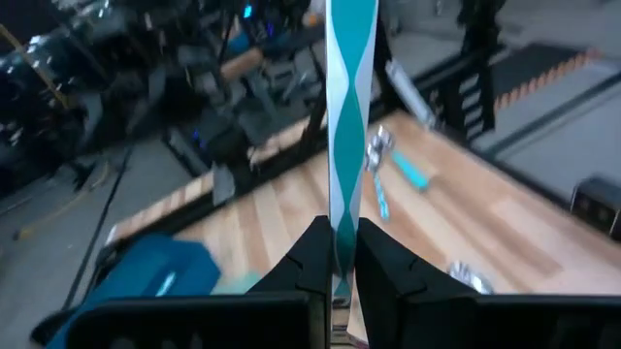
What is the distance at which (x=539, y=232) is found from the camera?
36.0 cm

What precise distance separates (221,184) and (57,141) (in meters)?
4.590

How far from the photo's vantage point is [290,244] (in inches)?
20.12

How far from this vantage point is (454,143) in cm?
53.2

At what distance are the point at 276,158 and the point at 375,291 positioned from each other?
0.628 meters

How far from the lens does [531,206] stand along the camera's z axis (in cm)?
38.9

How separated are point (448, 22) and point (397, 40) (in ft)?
1.664

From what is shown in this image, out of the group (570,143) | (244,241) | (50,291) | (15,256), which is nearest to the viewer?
(244,241)

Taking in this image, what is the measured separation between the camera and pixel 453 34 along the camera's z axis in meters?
2.844

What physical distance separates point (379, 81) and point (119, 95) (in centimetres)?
48.6

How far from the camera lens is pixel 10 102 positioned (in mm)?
3010

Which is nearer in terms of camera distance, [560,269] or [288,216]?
[560,269]

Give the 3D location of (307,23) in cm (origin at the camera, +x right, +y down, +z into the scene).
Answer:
(-5.3, -121.9, 247.7)

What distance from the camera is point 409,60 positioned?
2.802 m

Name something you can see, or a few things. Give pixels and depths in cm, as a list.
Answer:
- teal-handled spoon (350, 115): 7.8 cm

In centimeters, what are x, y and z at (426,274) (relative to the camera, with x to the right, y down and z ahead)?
(2.4, 2.0, 6.6)

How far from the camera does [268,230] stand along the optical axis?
0.561 m

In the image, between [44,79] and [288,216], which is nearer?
[288,216]
